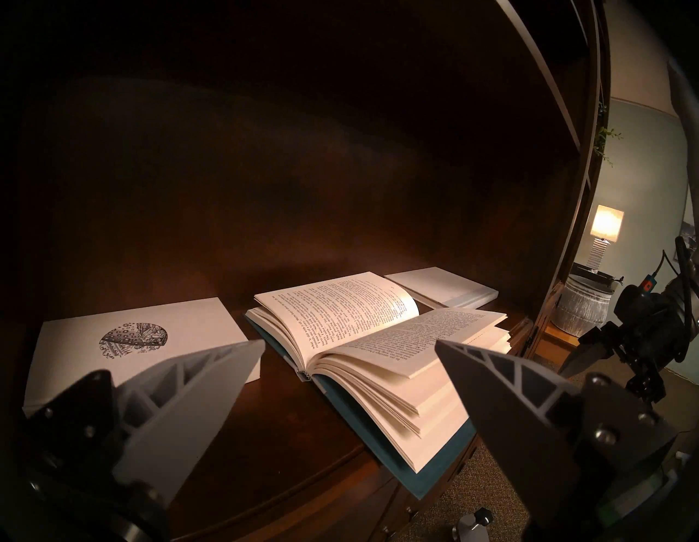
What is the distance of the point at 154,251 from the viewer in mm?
311

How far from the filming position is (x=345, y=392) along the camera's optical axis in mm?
276

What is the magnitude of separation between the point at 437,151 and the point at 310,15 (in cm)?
44.2

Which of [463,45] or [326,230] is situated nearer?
[463,45]

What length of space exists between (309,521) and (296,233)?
37.2 centimetres

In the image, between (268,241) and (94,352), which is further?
(268,241)

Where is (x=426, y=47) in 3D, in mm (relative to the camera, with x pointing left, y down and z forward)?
(-85, -245, 252)

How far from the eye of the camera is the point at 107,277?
0.922ft

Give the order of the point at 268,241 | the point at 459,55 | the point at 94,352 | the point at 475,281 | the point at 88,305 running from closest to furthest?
the point at 94,352, the point at 459,55, the point at 88,305, the point at 268,241, the point at 475,281

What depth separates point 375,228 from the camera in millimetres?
555

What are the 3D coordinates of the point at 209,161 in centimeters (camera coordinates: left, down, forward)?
(17.6, -14.1, 31.5)

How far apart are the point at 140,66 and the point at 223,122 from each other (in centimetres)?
11.6

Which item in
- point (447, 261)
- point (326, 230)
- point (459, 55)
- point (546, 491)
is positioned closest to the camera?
point (546, 491)

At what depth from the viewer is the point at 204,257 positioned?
356 millimetres

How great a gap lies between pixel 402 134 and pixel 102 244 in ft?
1.71

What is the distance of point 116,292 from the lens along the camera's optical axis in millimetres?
294

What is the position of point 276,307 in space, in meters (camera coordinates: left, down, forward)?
(0.093, 0.046, 0.339)

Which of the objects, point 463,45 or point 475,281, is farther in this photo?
point 475,281

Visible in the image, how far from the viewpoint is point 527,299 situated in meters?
0.61

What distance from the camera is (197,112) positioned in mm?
284

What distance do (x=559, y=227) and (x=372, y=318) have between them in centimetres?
49.6

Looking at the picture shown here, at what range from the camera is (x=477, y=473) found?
0.94 meters

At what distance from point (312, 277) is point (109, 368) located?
0.34 m
